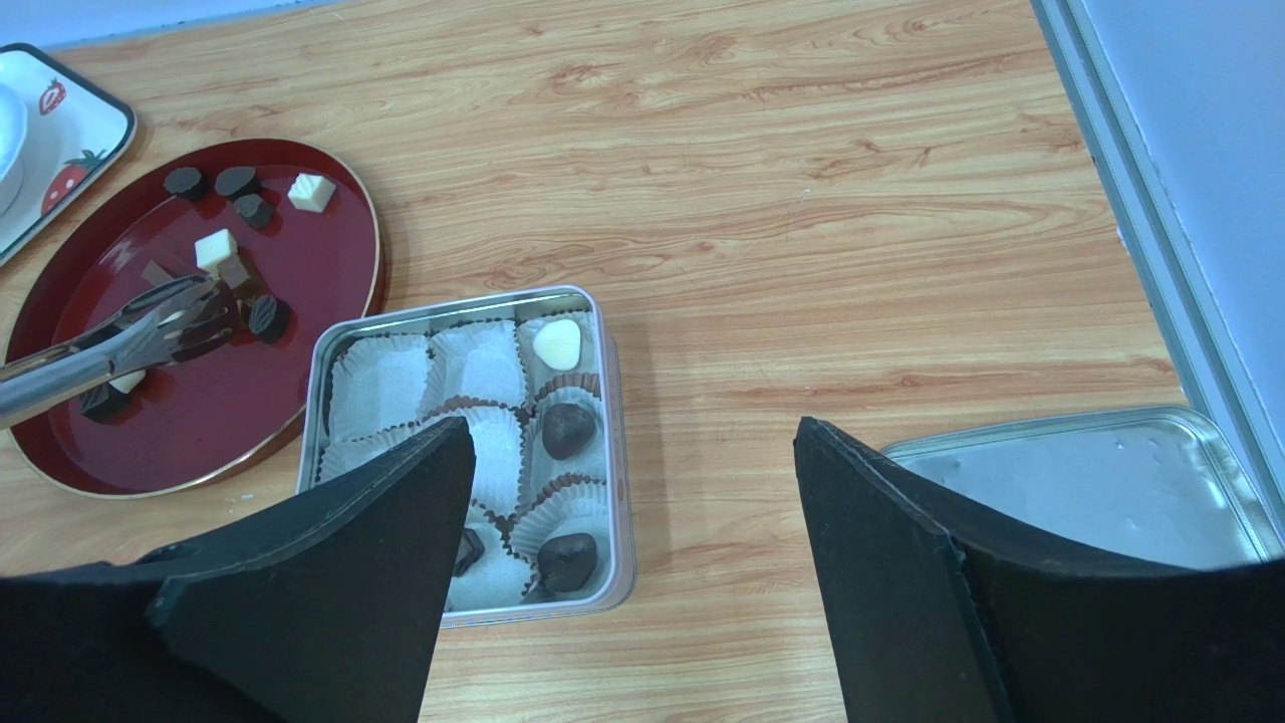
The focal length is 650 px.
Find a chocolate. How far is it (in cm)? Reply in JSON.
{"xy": [568, 553], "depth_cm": 35.7}
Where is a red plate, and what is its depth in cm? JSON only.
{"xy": [212, 418], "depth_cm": 45.8}
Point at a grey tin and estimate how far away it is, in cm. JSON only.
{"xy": [524, 304], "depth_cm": 40.9}
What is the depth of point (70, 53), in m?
0.676
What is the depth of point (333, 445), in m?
0.393
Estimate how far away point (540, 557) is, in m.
0.355
